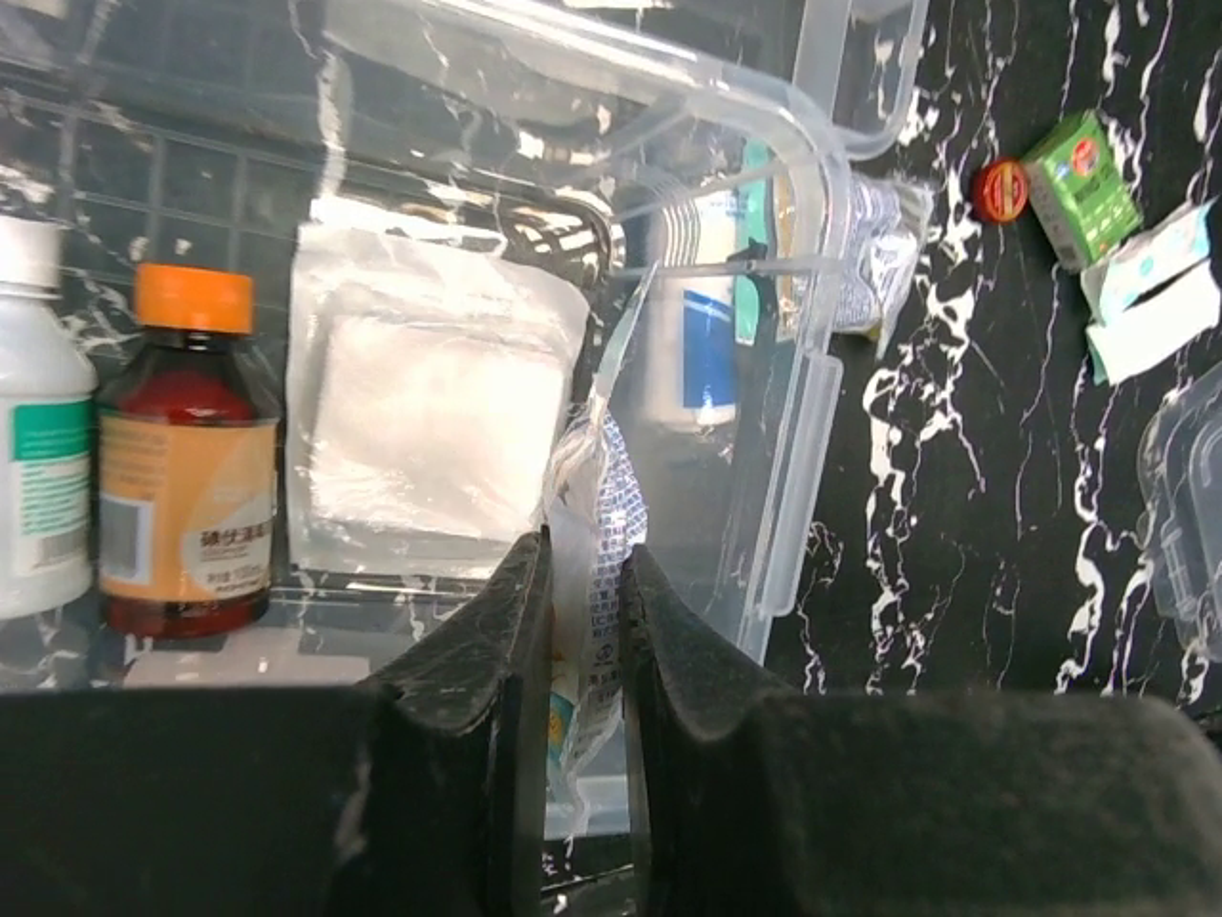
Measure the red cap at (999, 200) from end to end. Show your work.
Real span ≈ 2.7 cm
Edges: (999, 159), (999, 224)
Apparent span = 224 - 159 = 65 px
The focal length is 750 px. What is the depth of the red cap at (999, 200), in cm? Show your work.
Depth = focal length × real span / apparent span = 750 × 2.7 / 65 = 31.2 cm
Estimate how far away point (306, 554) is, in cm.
23.9
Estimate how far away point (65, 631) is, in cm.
23.0
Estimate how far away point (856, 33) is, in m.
0.285
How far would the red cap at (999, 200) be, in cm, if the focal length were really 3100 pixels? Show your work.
Depth = focal length × real span / apparent span = 3100 × 2.7 / 65 = 128.8 cm
